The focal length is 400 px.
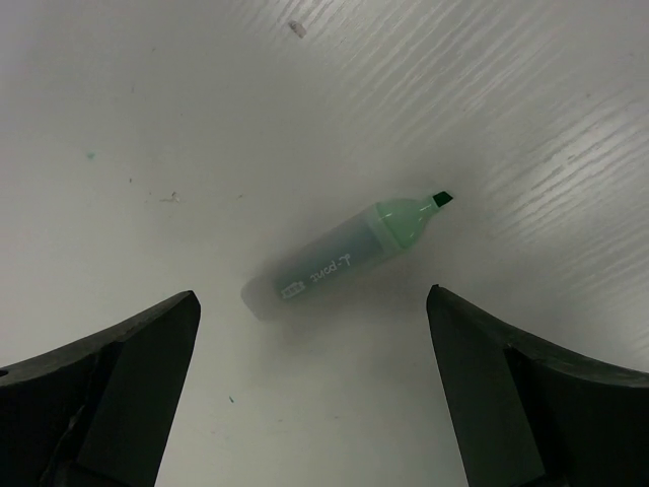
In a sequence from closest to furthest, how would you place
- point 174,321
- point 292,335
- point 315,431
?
1. point 174,321
2. point 292,335
3. point 315,431

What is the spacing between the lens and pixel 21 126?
0.187 m

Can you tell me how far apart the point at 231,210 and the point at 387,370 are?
0.110 meters

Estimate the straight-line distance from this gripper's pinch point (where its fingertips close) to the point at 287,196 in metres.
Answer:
0.049

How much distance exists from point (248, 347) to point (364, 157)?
11.9cm

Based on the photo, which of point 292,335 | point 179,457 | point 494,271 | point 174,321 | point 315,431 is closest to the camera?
point 174,321

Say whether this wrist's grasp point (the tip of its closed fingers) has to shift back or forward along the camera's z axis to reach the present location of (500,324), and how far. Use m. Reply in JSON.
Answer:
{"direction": "back", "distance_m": 0.044}

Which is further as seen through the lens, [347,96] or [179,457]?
[179,457]

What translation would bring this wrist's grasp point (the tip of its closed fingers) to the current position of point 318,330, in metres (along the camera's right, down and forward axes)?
(0.001, 0.023, 0.051)

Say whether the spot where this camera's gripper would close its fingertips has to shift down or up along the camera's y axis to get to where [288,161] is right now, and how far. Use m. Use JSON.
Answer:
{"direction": "up", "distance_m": 0.055}

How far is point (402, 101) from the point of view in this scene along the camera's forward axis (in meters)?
0.150

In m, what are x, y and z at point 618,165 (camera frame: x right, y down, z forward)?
(0.106, -0.029, 0.144)

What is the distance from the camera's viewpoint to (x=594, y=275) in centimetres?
16.2

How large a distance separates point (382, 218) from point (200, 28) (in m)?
0.103

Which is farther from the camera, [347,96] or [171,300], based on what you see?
[347,96]

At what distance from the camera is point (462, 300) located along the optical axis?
0.127 m

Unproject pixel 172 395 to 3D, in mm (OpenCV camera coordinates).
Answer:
(-48, 46, 124)

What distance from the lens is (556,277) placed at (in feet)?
0.543

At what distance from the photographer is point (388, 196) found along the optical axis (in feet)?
0.543

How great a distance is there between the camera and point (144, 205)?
7.53 inches

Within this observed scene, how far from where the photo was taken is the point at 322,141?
0.530 feet

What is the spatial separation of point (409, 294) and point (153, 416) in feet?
0.376

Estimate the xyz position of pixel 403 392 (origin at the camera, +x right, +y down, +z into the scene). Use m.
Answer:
(0.040, 0.075, 0.206)

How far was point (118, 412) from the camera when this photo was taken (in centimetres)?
9.2

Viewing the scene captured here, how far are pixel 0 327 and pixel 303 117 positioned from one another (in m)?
0.239

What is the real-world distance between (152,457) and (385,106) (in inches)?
5.44
